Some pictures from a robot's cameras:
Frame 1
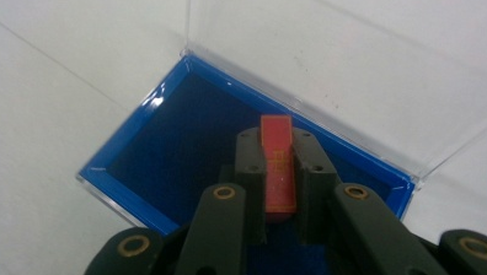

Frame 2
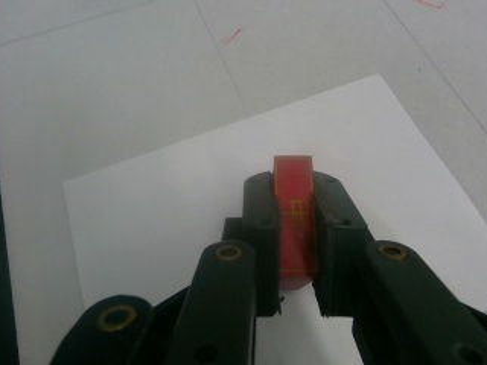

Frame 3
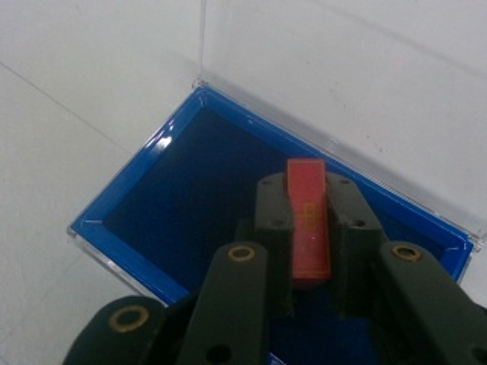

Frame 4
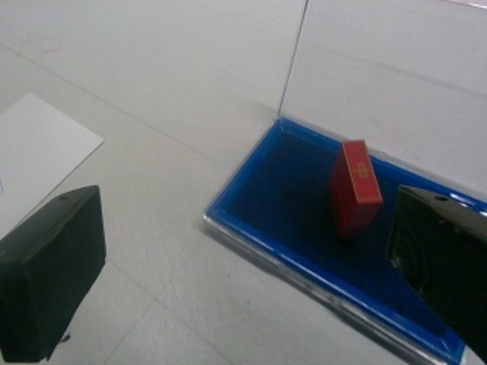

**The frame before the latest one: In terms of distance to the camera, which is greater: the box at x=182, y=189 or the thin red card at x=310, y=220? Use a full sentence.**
Seen from the camera, of the box at x=182, y=189 and the thin red card at x=310, y=220 the further one is the box.

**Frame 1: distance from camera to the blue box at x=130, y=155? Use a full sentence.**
The blue box at x=130, y=155 has a depth from the camera of 12.8 centimetres.

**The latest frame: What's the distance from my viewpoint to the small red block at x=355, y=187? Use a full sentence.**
From where the picture was taken, the small red block at x=355, y=187 is about 14.5 centimetres away.

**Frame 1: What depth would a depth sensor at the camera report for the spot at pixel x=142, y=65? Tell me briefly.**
The depth of the spot at pixel x=142, y=65 is 16.6 centimetres.

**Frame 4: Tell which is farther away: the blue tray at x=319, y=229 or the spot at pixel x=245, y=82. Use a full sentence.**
Between the blue tray at x=319, y=229 and the spot at pixel x=245, y=82, the one lying at greater depth is the spot at pixel x=245, y=82.

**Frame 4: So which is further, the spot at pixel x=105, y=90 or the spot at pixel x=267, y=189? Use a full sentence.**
Of the spot at pixel x=105, y=90 and the spot at pixel x=267, y=189, the one sitting further away is the spot at pixel x=105, y=90.

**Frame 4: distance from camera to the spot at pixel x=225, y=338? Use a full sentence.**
Measured from the camera, the spot at pixel x=225, y=338 is 16.8 centimetres away.

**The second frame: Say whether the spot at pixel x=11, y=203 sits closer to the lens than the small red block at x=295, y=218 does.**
No

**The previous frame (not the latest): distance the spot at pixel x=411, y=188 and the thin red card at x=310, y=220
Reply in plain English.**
Straight-line distance, the spot at pixel x=411, y=188 to the thin red card at x=310, y=220: 8.1 centimetres.

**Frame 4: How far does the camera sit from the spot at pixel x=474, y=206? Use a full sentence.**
The distance from the camera to the spot at pixel x=474, y=206 is 17.8 centimetres.

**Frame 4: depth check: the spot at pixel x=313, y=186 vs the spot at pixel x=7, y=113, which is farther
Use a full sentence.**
From the camera's viewpoint, the farther of the spot at pixel x=313, y=186 and the spot at pixel x=7, y=113 is the spot at pixel x=7, y=113.

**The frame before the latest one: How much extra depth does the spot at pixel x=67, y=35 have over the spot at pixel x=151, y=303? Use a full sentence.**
Measured from the camera, the spot at pixel x=67, y=35 sits behind the spot at pixel x=151, y=303 by 13.5 centimetres.

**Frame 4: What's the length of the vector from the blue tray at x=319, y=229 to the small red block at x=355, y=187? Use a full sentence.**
The small red block at x=355, y=187 lies at a distance from the blue tray at x=319, y=229 of about 4.1 centimetres.

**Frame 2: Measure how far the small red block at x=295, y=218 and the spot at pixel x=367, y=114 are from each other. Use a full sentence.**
A straight line from the small red block at x=295, y=218 to the spot at pixel x=367, y=114 would be 7.8 centimetres long.

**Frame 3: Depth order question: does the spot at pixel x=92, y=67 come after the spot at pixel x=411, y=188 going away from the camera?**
Yes

